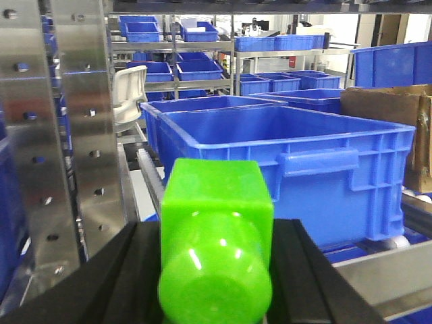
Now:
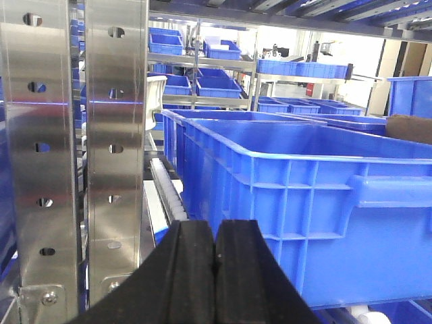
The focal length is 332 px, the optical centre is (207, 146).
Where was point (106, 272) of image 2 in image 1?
hidden
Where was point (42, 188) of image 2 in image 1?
[42, 190]
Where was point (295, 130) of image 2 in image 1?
[258, 113]
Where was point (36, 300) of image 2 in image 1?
[48, 275]
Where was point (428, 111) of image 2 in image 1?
[389, 78]
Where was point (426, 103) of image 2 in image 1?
[388, 69]
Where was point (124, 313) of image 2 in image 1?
on the gripper
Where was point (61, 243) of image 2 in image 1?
[62, 230]
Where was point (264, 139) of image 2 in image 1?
[232, 123]
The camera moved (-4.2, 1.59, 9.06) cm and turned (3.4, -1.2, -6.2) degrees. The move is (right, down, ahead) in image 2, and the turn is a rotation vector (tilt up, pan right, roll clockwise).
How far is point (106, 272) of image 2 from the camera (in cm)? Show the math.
Same point in image 1: hidden, so can't triangulate
Estimated depth: about 31.2 cm
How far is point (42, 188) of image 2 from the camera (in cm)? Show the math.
Same point in image 1: (42, 190)
Lens distortion: small
Corrected for the turn = (42, 190) rotated by (-3.4, 1.2, 6.2) degrees = (44, 192)
Disparity in y = 192 - 188 = 4 px, too small to triangulate
Estimated depth: about 27.1 cm
